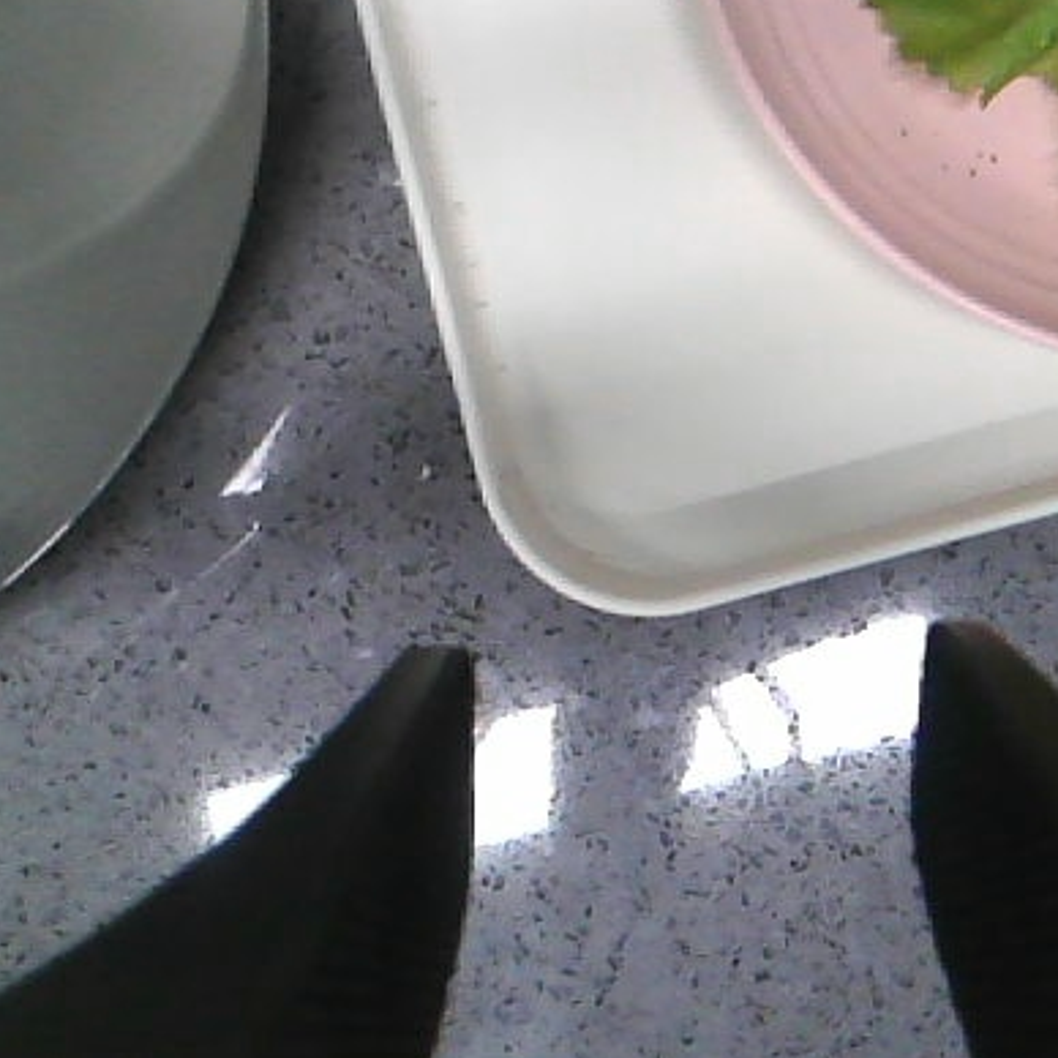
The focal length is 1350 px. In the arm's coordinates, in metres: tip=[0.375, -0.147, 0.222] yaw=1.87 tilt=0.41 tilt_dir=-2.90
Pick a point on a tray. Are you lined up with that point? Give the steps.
Tray: pixel (723, 407)
Where the gripper would land: (655, 560)
Gap right in the image ≈ 0.014 m
Gap up in the image ≈ 0.030 m
Image right, in the arm's axes = (cos(yaw), sin(yaw)) = (cos(1.87), sin(1.87)) = (-0.295, 0.956)
Image up, in the arm's axes = (-sin(yaw), cos(yaw)) = (-0.956, -0.295)
Move = gap right · image right + gap up · image up = 0.014 · (-0.295, 0.956) + 0.030 · (-0.956, -0.295) = (-0.033, 0.005) m
Goal = tip + move = (0.375, -0.147) + (-0.033, 0.005) = (0.342, -0.142) m
Length of the move = √((-0.033)² + 0.005²) = 0.033 m
Lined up (within 0.02 m)? 0.033 ≥ 0.02, so no
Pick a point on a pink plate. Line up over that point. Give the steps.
Pink plate: pixel (972, 194)
Where the gripper would land: (655, 560)
Gap right in the image ≈ 0.064 m
Gap up in the image ≈ 0.074 m
Image right, in the arm's axes = (cos(yaw), sin(yaw)) = (cos(1.87), sin(1.87)) = (-0.295, 0.956)
Image up, in the arm's axes = (-sin(yaw), cos(yaw)) = (-0.956, -0.295)
Move = gap right · image right + gap up · image up = 0.064 · (-0.295, 0.956) + 0.074 · (-0.956, -0.295) = (-0.090, 0.039) m
Goal = tip + move = (0.375, -0.147) + (-0.090, 0.039) = (0.285, -0.108) m
Length of the move = √((-0.090)² + 0.039²) = 0.098 m
Lined up to begin with (within 0.02 m)? 0.098 ≥ 0.02, so no
